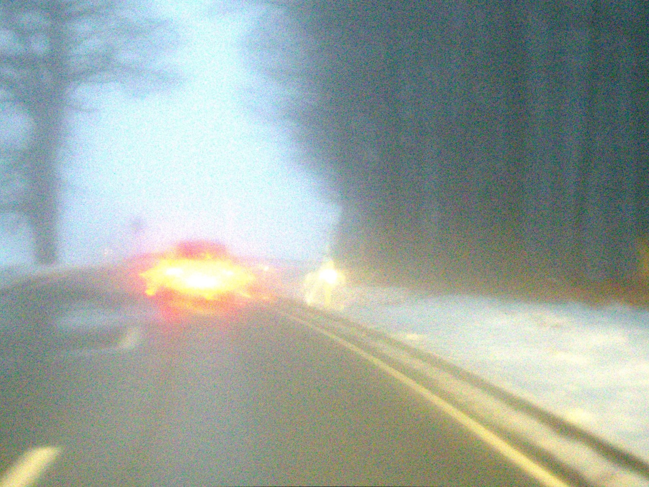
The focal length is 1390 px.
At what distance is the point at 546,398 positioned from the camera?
13.0 meters

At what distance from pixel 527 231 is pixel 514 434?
3217 centimetres

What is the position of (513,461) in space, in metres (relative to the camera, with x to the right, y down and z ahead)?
(1.31, 1.51, 9.66)

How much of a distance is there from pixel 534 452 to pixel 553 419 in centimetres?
174

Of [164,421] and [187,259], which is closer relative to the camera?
[164,421]

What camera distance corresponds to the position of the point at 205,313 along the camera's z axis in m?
29.9

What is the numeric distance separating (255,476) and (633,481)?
7.87 ft

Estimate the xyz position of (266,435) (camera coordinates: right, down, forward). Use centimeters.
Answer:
(-44, 144, 1053)

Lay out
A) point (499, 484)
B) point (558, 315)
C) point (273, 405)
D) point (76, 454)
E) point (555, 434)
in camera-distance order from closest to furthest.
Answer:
point (499, 484) < point (76, 454) < point (555, 434) < point (273, 405) < point (558, 315)

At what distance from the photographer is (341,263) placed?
2798 cm

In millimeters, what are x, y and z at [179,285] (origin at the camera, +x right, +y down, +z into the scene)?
(-3115, 909, 29903)

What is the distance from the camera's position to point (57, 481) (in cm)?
849

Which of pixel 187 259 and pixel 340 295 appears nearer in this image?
pixel 340 295

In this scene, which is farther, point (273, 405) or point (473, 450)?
point (273, 405)

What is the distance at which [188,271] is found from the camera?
98.3 ft

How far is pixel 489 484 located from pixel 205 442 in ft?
7.77

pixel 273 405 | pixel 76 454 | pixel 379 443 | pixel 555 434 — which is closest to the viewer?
pixel 76 454

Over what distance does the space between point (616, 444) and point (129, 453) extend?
349cm

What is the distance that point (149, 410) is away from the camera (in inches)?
467

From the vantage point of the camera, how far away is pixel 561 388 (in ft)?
46.2

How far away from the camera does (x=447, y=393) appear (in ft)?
43.8

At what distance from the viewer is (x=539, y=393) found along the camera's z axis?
13.1m

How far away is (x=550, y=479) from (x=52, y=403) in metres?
4.98
